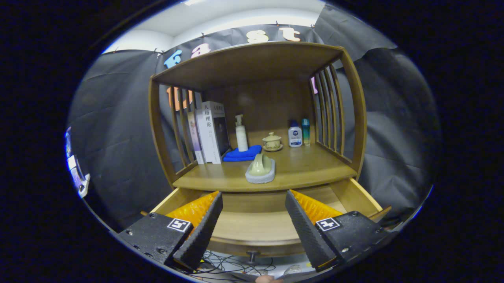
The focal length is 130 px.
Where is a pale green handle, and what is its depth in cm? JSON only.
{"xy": [260, 169], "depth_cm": 29.6}
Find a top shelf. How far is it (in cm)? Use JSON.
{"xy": [252, 63], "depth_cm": 32.3}
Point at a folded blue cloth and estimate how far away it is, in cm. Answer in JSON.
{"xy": [243, 154], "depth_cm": 48.5}
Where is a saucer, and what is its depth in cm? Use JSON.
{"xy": [272, 150], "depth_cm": 53.2}
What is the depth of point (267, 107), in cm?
56.1
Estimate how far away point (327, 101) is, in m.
0.376
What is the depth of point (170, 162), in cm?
32.0
